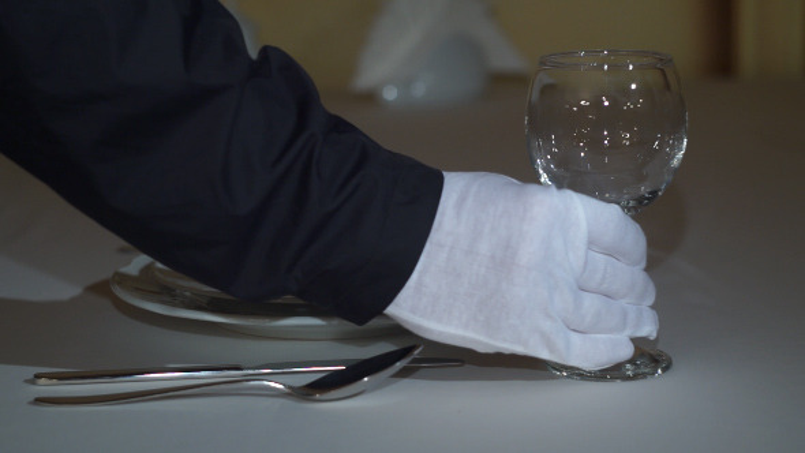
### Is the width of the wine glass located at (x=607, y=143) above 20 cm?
no

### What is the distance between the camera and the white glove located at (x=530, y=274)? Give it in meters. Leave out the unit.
0.744

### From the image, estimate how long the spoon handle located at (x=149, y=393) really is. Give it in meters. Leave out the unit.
0.116

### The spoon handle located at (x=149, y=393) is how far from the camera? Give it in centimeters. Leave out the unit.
73.2

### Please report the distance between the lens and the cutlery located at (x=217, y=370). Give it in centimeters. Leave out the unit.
75.8

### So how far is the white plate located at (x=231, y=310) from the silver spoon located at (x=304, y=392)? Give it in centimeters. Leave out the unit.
9.8

